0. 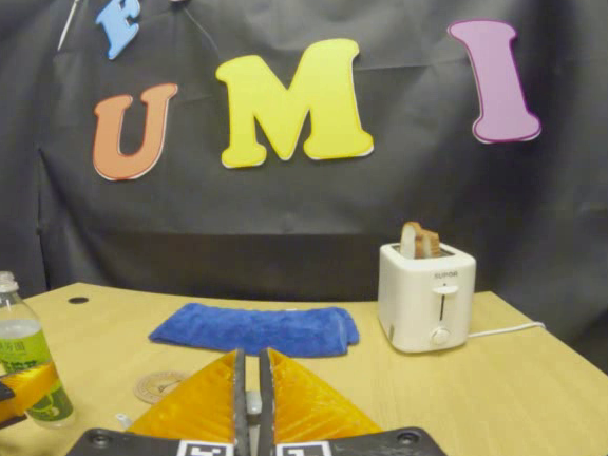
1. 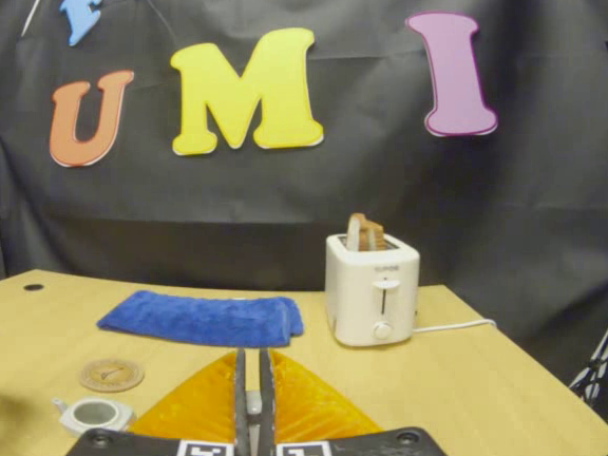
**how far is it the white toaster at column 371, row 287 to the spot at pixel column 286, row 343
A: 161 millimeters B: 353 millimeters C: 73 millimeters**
A

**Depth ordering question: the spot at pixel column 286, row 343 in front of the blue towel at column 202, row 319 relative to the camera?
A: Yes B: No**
A

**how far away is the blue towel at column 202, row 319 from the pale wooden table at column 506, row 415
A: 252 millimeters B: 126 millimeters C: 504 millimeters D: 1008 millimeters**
C

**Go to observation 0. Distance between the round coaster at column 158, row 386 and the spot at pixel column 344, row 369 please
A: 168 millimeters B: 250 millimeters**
B

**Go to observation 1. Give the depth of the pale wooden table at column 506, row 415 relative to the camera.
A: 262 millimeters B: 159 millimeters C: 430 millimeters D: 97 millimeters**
A

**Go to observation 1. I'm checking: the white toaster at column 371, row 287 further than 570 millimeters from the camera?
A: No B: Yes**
A

